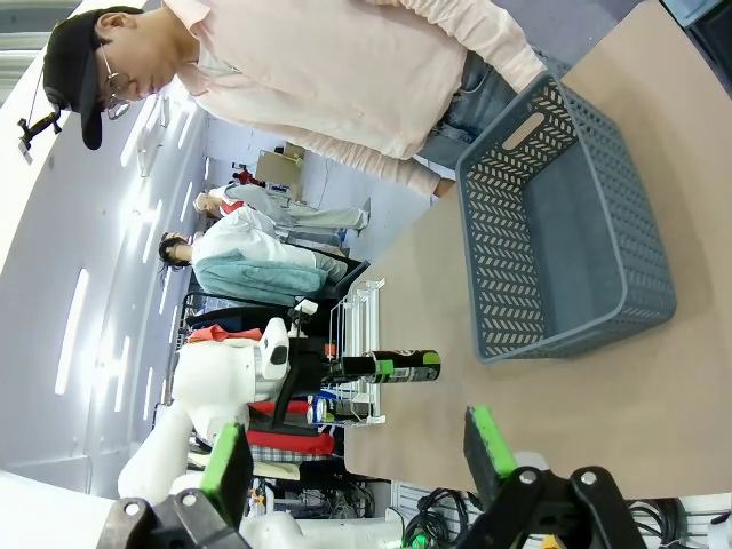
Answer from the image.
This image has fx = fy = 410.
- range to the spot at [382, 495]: 2.3 meters.
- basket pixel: [572, 287]
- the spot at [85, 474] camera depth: 2.7 meters.
